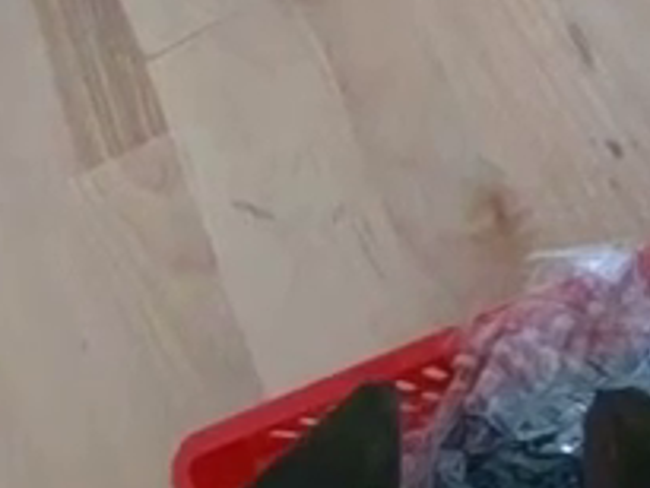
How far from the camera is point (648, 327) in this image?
0.589 ft

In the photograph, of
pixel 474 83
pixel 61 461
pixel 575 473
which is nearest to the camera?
pixel 575 473

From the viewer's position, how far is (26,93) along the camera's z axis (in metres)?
0.294

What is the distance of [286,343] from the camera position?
0.871 feet

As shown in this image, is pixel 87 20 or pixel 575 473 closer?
pixel 575 473

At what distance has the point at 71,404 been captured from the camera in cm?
28.2

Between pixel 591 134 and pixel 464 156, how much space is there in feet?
0.103

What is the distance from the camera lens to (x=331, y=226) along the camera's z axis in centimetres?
26.5

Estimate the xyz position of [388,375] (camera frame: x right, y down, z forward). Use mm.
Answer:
(13, 25, 199)

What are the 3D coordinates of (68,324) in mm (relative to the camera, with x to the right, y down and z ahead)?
(-69, 22, 284)

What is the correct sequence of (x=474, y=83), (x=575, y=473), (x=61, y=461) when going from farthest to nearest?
(x=61, y=461)
(x=474, y=83)
(x=575, y=473)

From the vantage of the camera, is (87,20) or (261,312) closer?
(261,312)

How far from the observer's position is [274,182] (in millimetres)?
270

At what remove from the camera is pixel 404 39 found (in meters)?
0.264

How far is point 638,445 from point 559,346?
98mm

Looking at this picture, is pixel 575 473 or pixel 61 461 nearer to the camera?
pixel 575 473

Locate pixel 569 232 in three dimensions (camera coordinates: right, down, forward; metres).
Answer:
(0.060, -0.003, 0.247)

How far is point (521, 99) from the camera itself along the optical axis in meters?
0.253

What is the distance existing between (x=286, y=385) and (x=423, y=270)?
0.046m

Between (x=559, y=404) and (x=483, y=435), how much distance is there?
1.5 centimetres

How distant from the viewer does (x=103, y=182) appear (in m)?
0.285

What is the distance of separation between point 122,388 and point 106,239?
0.040 metres

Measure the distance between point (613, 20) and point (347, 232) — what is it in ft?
0.277
